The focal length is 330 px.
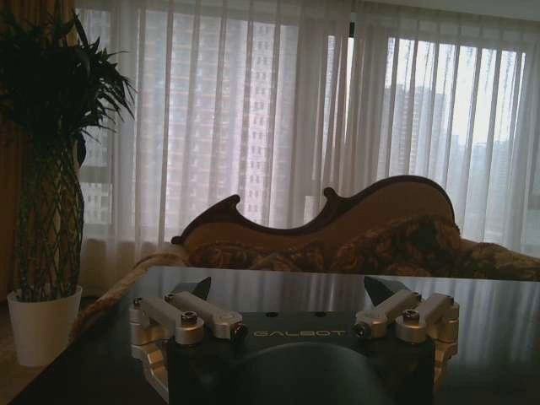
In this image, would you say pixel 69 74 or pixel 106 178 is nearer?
pixel 69 74

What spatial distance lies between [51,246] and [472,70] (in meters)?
3.15

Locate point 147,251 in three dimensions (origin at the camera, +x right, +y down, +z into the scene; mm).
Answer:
(-909, 333, 2443)

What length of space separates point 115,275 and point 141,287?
2158mm

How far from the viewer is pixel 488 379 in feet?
1.12

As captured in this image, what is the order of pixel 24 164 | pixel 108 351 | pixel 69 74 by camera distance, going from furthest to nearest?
1. pixel 24 164
2. pixel 69 74
3. pixel 108 351

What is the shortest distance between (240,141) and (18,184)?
1.49 m

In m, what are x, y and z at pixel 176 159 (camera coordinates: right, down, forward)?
(-0.691, -0.343, 2.441)

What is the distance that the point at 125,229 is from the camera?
8.062 feet

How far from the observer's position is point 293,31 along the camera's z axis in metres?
2.45

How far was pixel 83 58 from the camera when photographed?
57.16 inches

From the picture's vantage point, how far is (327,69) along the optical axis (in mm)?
2524

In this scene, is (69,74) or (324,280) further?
(69,74)

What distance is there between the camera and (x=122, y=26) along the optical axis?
2.35 m

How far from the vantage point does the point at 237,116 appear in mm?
2461

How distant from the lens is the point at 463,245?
177.8cm

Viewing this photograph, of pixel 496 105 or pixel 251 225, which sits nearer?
pixel 251 225

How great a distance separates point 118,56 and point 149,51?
222 mm

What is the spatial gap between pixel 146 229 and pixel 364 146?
1.78 metres

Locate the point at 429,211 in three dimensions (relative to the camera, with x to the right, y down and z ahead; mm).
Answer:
(943, 28, 1967)

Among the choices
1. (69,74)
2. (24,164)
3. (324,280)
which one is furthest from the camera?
(24,164)

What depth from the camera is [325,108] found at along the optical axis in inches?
99.90

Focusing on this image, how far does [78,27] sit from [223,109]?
101.6 centimetres
